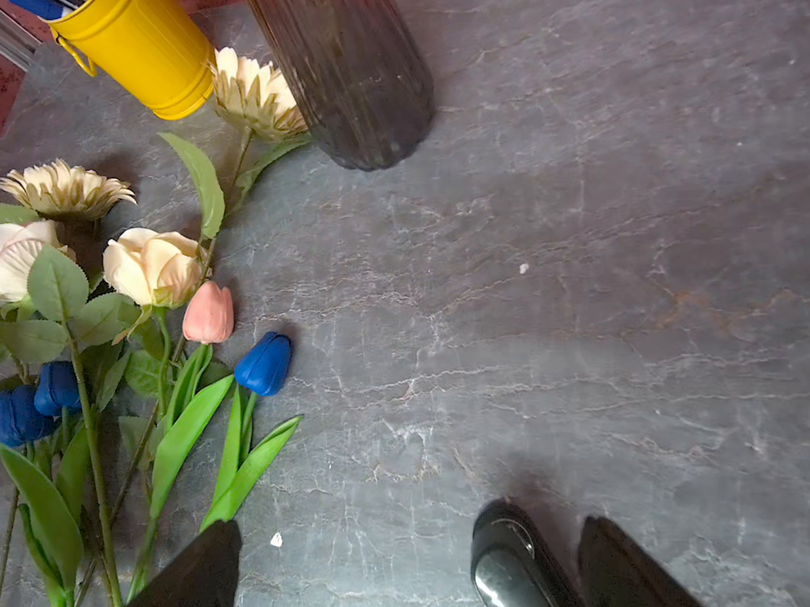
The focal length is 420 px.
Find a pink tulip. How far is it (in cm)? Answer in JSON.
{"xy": [207, 326], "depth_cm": 31.8}
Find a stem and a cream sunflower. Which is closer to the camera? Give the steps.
Stem: pixel (75, 357), depth: about 34.2 cm
Cream sunflower: pixel (67, 192), depth: about 37.9 cm
Comparison: 34.2 < 37.9
Answer: stem
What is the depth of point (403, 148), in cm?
31.9
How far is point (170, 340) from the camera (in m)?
0.340
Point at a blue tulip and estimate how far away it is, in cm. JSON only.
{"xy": [260, 372], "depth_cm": 29.0}
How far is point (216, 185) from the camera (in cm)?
32.9
